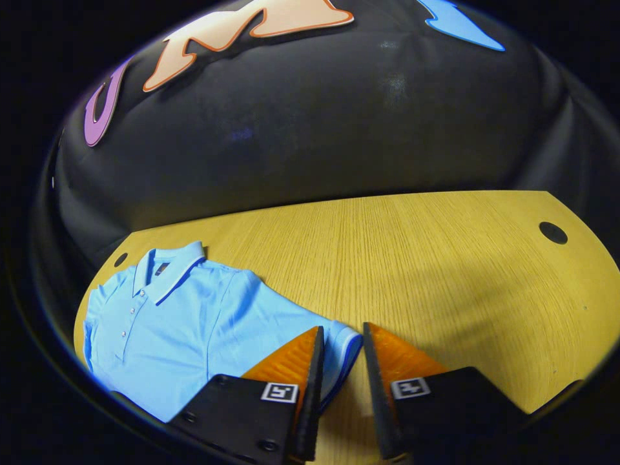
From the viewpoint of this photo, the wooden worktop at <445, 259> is 6 in away.
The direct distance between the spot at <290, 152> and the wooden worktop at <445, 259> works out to 10 in.
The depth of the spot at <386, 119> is 9 in.
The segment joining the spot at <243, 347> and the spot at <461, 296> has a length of 7 in.
